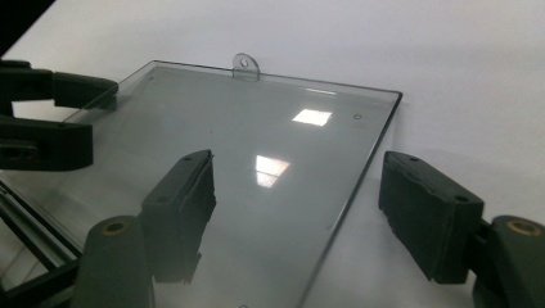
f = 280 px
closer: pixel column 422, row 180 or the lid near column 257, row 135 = Pixel column 422, row 180
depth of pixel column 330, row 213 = 0.116 m
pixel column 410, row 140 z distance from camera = 0.119 m
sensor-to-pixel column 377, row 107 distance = 0.131 m
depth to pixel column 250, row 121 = 0.156 m
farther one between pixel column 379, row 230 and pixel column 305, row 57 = Pixel column 305, row 57
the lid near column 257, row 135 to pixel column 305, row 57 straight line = 0.056 m
